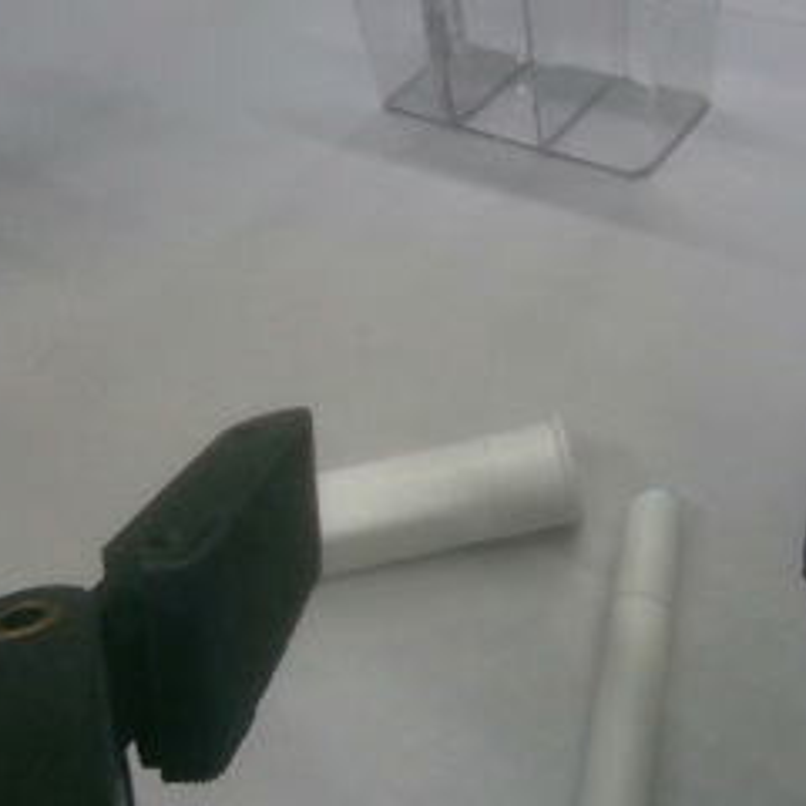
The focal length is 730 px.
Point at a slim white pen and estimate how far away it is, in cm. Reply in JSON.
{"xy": [633, 639], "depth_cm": 15.2}
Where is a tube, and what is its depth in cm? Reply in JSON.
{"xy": [444, 495], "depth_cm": 16.2}
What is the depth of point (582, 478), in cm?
18.7
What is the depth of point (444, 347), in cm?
22.2
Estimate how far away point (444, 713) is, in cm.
15.6
